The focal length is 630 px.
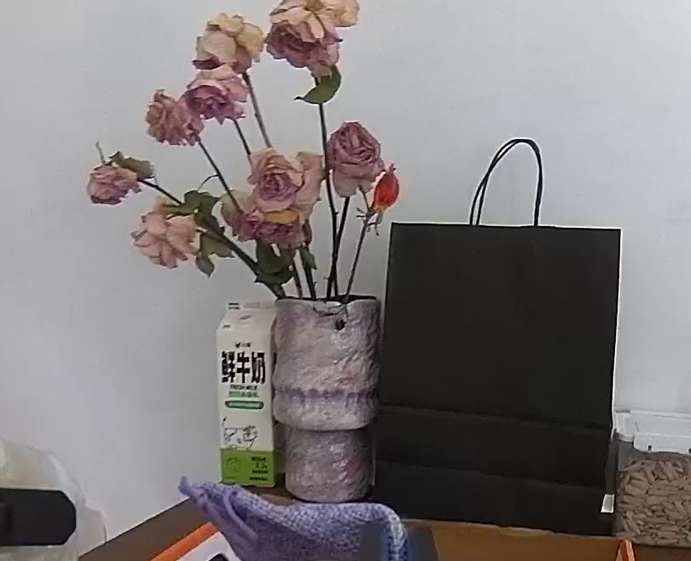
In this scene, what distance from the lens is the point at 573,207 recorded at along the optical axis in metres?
0.714

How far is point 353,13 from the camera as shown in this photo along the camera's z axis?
21.53 inches

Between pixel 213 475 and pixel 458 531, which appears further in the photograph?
pixel 213 475

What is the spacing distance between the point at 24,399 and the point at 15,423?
69 mm

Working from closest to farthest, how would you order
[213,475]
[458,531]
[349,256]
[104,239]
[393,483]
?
[458,531]
[393,483]
[349,256]
[213,475]
[104,239]

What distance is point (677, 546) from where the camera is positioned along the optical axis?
1.822 ft

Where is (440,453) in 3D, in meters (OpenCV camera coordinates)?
(0.104, 0.188, 0.663)

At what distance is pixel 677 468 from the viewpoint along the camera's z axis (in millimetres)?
556

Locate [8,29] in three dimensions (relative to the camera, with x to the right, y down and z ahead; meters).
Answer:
(-0.737, -0.580, 1.159)

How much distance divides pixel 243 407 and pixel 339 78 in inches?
16.99

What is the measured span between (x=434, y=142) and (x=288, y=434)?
408 mm

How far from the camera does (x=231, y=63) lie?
64.4 cm

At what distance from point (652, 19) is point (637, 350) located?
417mm

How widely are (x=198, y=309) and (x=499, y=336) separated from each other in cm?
48.1

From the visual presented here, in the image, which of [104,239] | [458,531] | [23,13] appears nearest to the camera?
[458,531]

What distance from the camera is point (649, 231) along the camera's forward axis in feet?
2.222

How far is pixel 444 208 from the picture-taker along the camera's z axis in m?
0.780

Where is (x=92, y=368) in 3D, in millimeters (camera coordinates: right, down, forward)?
(-447, 140, 1035)

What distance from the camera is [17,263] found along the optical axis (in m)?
1.124

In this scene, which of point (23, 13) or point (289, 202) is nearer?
point (289, 202)

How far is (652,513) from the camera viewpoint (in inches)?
22.35

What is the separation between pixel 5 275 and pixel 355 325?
2.699 feet

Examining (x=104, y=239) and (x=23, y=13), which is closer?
(x=104, y=239)
